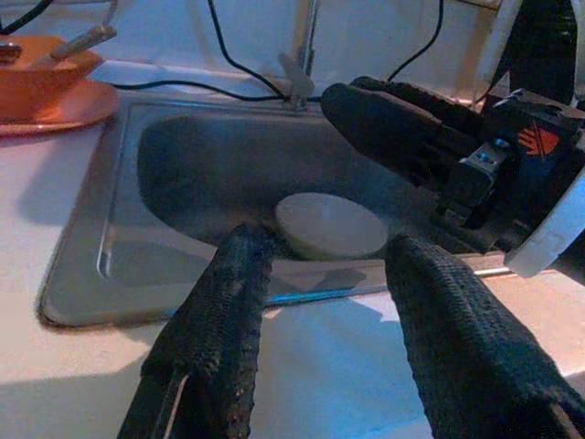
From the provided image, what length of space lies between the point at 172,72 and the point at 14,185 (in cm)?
34.3

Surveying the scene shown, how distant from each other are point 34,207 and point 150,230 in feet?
0.262

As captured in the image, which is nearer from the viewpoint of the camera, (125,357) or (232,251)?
(232,251)

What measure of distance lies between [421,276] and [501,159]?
0.068m

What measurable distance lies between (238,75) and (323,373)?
0.513m

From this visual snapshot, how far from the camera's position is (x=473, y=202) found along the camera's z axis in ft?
0.410

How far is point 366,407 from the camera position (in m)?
0.147

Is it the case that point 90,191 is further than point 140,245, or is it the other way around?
point 90,191

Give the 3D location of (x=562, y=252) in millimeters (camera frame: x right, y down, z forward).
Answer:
(91, 9, 125)

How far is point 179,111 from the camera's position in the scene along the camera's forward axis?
1.561 ft

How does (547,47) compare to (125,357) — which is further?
(547,47)

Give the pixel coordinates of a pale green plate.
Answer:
(331,227)

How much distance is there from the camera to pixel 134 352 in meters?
0.151

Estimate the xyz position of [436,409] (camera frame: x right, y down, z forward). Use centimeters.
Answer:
(2.5, 3.3, 6.7)

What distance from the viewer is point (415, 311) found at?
0.078 metres

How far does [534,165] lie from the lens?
0.396ft

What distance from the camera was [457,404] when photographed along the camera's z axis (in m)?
0.062

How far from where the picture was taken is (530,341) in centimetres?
6.1
